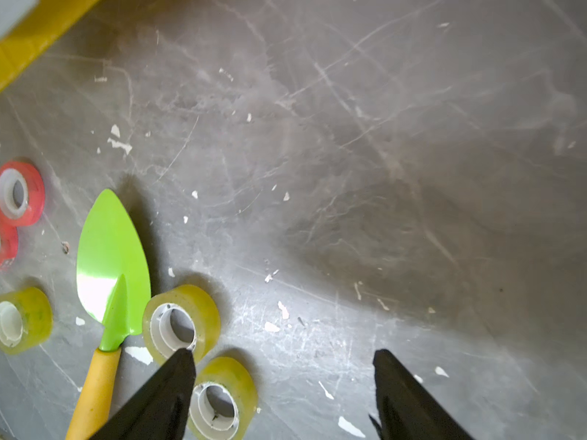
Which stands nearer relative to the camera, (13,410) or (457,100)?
(457,100)

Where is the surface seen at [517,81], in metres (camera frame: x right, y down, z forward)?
(0.107, -0.062, 0.126)

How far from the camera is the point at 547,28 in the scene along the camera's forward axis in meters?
0.12

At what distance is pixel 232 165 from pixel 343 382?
14.3 centimetres

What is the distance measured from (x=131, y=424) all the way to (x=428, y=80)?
0.579 ft

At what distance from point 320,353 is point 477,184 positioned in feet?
0.40

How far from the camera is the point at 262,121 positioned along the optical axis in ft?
0.51

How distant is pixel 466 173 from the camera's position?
0.436 feet

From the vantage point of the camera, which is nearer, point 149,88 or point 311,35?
point 311,35

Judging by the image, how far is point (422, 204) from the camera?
13.8 centimetres

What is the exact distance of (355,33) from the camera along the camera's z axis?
0.14 meters

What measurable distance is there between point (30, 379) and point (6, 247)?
116mm

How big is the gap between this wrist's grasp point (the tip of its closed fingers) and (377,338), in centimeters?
7.5

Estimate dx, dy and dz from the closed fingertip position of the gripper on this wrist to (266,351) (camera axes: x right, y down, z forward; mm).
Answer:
(-12, 29, 66)

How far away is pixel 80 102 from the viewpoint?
0.18 metres

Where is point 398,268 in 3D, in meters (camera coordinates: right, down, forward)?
(0.058, 0.025, 0.142)

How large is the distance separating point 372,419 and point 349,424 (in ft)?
0.05

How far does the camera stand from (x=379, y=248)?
0.14m

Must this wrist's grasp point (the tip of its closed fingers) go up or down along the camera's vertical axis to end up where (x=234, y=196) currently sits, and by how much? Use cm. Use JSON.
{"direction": "up", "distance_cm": 6.5}

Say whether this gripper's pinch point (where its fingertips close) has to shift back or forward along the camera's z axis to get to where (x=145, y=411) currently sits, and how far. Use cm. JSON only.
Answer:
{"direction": "back", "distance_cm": 3.1}

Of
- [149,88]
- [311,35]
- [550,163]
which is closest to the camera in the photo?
[550,163]

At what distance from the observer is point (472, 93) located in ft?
0.43

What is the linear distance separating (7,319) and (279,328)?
0.24 m

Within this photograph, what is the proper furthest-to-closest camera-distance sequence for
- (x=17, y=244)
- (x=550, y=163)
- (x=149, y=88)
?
(x=17, y=244) > (x=149, y=88) > (x=550, y=163)

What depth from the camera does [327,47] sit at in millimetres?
144

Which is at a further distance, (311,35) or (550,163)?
(311,35)

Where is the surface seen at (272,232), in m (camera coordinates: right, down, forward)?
(-0.013, 0.007, 0.156)
